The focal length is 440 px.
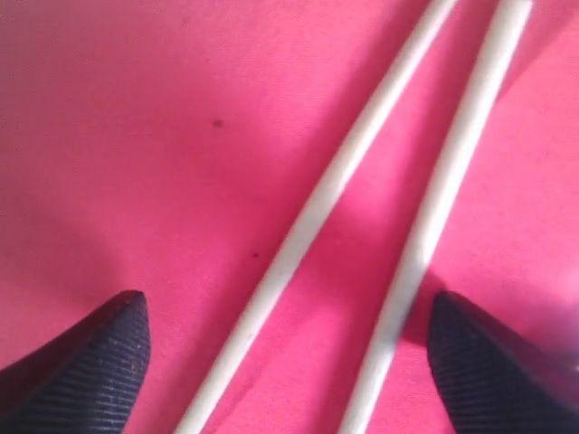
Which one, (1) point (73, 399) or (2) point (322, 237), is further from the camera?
(2) point (322, 237)

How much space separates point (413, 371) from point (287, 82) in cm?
8.8

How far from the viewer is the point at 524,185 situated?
0.376 feet

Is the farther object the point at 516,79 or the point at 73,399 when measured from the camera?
the point at 516,79

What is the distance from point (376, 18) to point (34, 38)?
0.280ft

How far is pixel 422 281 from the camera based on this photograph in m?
0.122

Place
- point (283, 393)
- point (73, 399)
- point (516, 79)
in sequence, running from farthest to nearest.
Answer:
1. point (283, 393)
2. point (516, 79)
3. point (73, 399)

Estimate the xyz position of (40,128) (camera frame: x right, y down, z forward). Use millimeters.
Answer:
(-65, -19, 119)

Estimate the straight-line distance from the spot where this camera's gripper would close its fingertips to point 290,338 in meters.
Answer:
0.011

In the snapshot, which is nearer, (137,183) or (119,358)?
(119,358)

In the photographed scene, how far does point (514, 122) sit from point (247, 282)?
0.267 feet

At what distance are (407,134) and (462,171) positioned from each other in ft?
0.054

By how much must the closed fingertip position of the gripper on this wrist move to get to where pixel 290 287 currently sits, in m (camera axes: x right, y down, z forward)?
(-0.001, -0.009, 0.006)

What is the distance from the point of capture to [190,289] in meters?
0.128

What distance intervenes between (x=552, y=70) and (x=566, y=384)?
0.235ft

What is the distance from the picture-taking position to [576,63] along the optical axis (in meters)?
0.107

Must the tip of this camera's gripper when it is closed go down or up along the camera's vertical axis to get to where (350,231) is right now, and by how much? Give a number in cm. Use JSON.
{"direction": "up", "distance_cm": 2.5}

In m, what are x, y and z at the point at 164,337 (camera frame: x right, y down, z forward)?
(-0.036, 0.041, 0.132)

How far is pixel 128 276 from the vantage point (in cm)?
12.8

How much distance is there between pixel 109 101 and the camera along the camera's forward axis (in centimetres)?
11.6

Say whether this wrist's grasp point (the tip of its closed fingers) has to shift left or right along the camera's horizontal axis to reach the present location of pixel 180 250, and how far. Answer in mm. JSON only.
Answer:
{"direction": "left", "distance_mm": 32}

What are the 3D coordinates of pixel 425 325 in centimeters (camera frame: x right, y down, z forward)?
(3.8, 3.5, 12.4)

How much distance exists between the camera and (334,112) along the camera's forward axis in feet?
0.373

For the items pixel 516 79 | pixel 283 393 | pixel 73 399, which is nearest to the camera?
pixel 73 399

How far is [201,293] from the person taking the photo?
0.128 meters

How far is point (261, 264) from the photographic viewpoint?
12.5 centimetres

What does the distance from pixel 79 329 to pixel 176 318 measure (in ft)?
0.130
